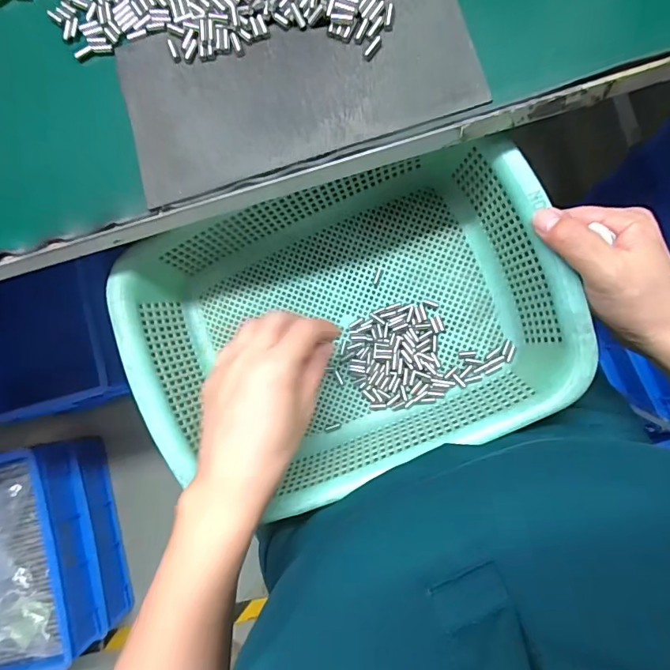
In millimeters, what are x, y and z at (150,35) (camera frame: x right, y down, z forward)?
(-116, -188, 278)

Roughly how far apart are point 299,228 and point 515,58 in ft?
0.616

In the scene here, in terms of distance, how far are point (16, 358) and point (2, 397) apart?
8.5 cm

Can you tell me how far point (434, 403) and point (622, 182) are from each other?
46.0 centimetres

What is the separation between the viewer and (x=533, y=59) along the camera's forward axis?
246 millimetres

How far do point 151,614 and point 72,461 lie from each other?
825mm

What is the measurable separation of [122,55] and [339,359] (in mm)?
259

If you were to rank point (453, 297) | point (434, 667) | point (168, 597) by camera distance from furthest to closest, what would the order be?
point (453, 297) → point (168, 597) → point (434, 667)

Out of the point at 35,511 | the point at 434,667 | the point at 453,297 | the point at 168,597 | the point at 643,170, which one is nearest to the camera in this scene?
the point at 434,667

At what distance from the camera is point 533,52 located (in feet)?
0.809

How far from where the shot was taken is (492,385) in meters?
0.341

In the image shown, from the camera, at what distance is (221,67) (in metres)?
0.272

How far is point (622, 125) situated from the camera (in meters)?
0.826

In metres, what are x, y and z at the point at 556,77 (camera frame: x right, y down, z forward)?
(0.121, -0.140, 0.241)

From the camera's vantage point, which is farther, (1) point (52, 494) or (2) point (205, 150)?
(1) point (52, 494)

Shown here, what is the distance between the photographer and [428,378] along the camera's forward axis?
358 millimetres

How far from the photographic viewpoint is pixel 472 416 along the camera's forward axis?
12.23 inches

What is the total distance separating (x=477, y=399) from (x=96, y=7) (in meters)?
0.371

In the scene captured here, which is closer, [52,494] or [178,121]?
[178,121]

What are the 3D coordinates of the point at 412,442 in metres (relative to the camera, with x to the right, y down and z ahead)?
(0.055, 0.076, 0.314)

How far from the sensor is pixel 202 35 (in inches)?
10.60

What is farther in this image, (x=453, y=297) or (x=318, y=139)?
(x=453, y=297)

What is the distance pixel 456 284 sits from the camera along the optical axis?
1.182 feet
